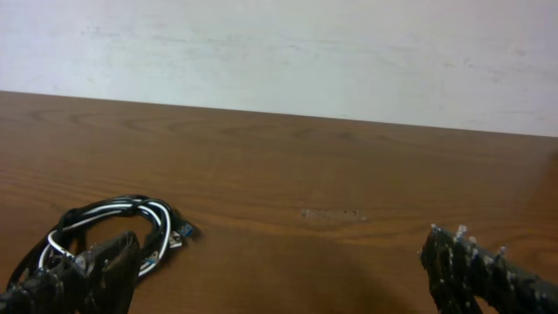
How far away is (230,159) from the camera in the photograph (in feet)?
1.489

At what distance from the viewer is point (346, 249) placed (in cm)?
31.1

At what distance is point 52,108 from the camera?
587mm

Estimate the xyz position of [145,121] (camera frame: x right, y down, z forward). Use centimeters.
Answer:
(-25.7, -6.7, 55.2)

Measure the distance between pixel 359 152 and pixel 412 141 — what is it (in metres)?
0.123

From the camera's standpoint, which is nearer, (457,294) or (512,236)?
(457,294)

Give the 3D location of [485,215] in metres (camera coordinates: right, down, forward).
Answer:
(0.274, 0.078, 0.368)

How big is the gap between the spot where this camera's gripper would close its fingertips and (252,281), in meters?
0.199

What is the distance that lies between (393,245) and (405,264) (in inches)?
1.01

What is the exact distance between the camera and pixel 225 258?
0.293 m

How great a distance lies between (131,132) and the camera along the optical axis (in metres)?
0.515

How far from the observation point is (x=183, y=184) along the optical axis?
1.291 feet

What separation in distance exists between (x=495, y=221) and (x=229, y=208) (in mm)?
339

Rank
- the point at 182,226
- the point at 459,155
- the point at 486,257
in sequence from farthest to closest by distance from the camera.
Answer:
1. the point at 459,155
2. the point at 182,226
3. the point at 486,257

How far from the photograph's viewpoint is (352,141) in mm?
523

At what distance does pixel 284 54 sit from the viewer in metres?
0.559

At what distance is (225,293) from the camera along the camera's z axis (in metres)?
0.261

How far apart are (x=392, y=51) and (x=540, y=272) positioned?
40.8 cm

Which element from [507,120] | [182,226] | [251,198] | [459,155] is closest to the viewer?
[182,226]

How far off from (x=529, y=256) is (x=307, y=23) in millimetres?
476

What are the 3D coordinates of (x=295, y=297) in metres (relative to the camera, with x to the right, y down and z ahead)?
(0.017, 0.131, 0.260)

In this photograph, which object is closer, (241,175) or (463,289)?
(463,289)

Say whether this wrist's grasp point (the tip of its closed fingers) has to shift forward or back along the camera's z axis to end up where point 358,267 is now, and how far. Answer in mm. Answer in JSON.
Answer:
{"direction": "forward", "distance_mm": 197}

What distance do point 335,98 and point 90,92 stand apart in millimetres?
549

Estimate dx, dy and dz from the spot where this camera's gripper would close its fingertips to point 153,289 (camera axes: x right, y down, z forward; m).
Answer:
(-0.114, 0.089, 0.166)

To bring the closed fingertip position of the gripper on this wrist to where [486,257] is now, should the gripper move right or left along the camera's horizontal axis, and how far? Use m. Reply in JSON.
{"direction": "right", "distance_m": 0.052}
